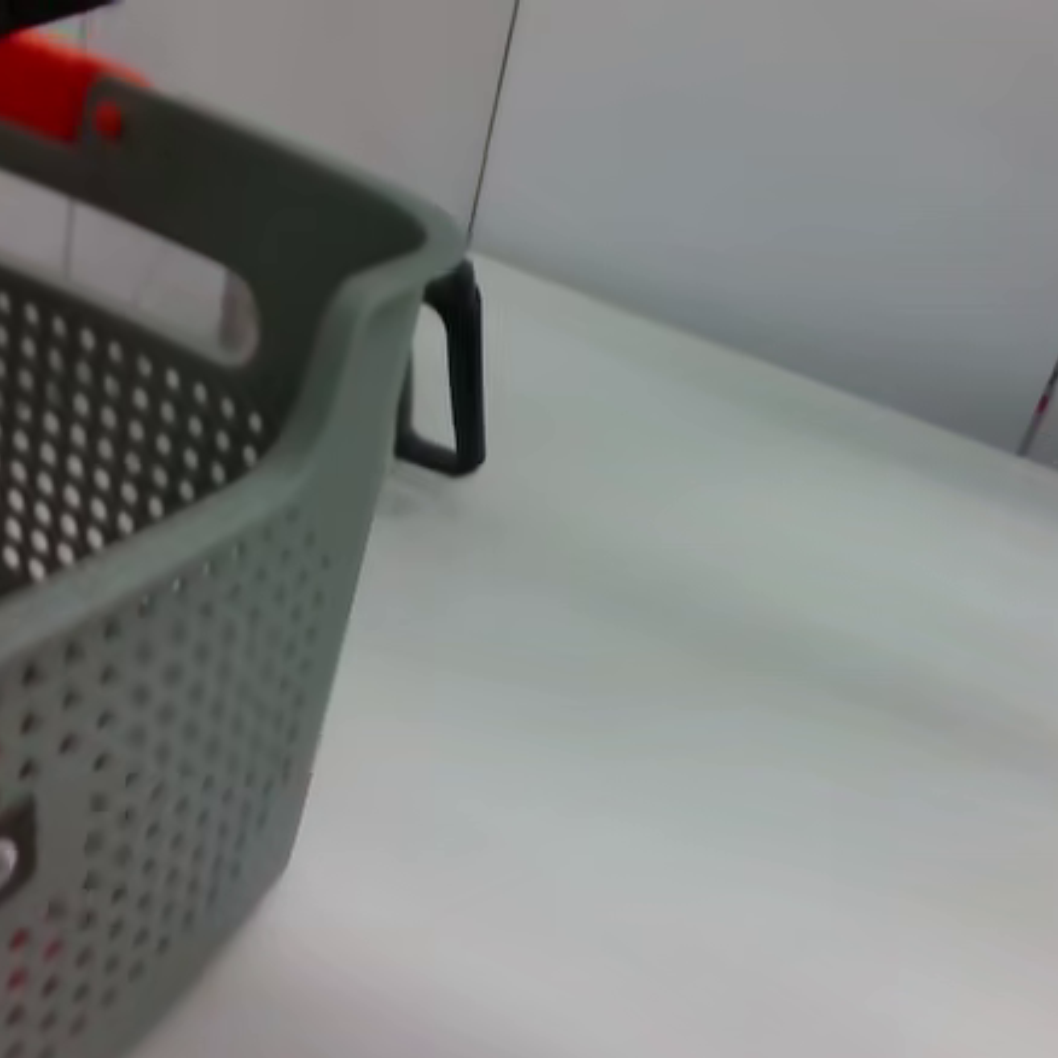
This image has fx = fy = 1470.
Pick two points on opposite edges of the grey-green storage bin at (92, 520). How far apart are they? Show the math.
Actual size ≈ 24.3 cm
Edge pixels: (138, 88), (138, 1035)
Size in pixels = 1035 − 88 = 947 px
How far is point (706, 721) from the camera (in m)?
0.553
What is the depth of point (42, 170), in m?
0.411
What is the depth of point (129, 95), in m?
0.393
